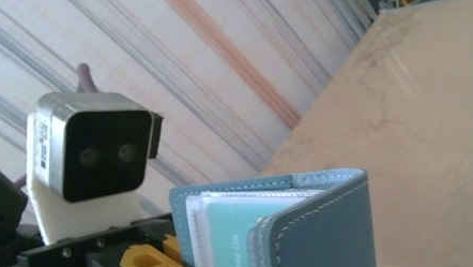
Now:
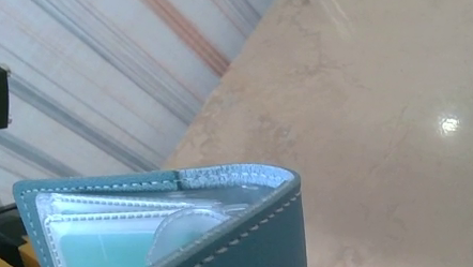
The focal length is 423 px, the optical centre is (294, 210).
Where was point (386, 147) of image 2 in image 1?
[443, 196]
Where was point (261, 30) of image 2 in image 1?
[331, 89]
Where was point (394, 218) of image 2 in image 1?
[448, 262]
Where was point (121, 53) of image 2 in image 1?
[207, 107]
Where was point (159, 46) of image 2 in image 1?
[240, 102]
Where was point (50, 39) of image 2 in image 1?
[151, 95]
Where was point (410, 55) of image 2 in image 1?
[469, 113]
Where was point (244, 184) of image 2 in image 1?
moved
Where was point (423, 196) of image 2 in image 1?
out of view
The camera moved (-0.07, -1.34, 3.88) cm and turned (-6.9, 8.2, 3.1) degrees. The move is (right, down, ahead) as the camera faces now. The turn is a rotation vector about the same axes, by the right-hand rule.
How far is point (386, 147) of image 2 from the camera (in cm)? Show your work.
Same point in image 1: (443, 196)
Lens distortion: small
Corrected for the turn = (443, 196) rotated by (6.9, -8.2, -3.1) degrees = (377, 140)
Shift in x = 377 − 386 = -9 px, too small to triangulate
Estimated depth ≈ 42.1 cm
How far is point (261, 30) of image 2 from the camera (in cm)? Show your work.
Same point in image 1: (331, 89)
Lens distortion: small
Corrected for the turn = (331, 89) rotated by (6.9, -8.2, -3.1) degrees = (262, 32)
Shift in y = 32 − 30 = 2 px, too small to triangulate
Estimated depth ≈ 68.5 cm
